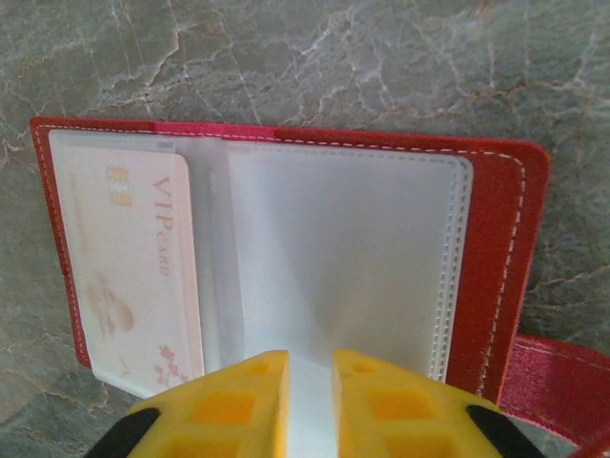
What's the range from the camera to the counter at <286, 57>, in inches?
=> about 3.5 in
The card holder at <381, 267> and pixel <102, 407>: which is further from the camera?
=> pixel <102, 407>
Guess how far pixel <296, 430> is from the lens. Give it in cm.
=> about 11.4 cm
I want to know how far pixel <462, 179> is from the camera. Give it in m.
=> about 0.076 m
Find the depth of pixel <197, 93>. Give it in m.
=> about 0.104 m
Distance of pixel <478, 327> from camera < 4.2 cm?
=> no
